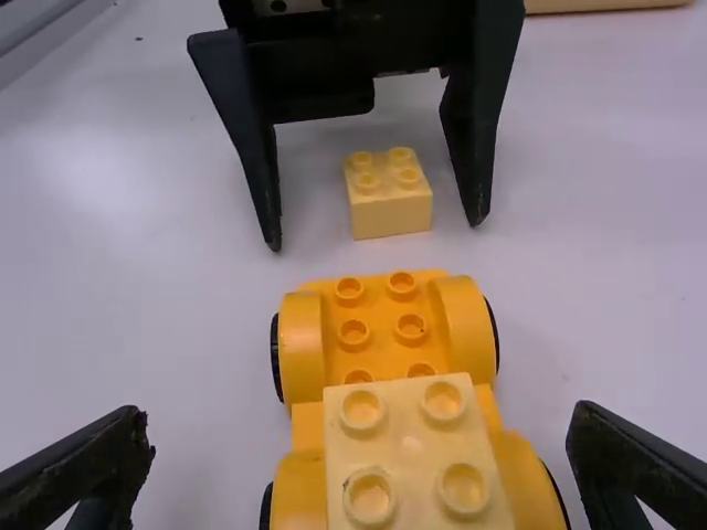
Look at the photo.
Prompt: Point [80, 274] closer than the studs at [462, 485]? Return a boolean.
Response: false

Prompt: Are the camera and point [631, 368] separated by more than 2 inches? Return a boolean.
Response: true

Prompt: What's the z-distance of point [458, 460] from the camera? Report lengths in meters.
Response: ~0.077 meters

